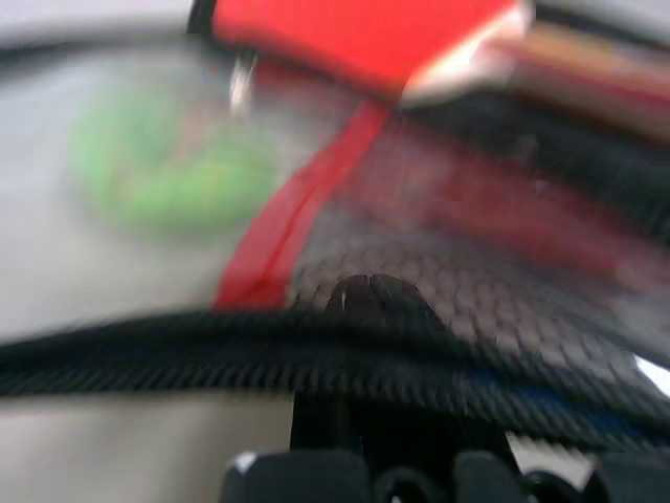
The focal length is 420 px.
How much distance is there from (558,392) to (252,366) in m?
0.06

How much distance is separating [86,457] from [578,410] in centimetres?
12.7

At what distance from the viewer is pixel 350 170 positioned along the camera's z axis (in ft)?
0.55

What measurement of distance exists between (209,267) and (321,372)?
0.261 feet

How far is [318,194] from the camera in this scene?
15.9 cm

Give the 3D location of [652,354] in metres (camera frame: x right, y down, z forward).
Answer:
(0.092, 0.029, 0.117)

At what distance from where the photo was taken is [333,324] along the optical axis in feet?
0.28

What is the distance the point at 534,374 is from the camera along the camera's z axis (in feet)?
0.27

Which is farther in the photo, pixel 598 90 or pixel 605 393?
pixel 598 90

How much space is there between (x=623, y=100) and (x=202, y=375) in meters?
0.19

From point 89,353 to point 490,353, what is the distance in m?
0.08

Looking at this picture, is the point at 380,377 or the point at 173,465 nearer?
the point at 380,377

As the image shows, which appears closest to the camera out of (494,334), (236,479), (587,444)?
(236,479)

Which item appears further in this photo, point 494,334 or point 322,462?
point 494,334

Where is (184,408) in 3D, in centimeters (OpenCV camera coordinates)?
(-4.2, 4.3, 11.4)

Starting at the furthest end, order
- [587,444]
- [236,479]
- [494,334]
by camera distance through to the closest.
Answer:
1. [494,334]
2. [587,444]
3. [236,479]

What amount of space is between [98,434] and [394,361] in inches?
3.69

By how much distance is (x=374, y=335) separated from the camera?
0.08 metres

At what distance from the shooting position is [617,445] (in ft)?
0.23

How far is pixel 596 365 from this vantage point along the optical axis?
103 millimetres

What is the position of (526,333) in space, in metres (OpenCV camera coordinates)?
(0.050, 0.021, 0.108)

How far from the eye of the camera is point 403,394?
0.237 ft

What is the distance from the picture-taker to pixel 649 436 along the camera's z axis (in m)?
0.08
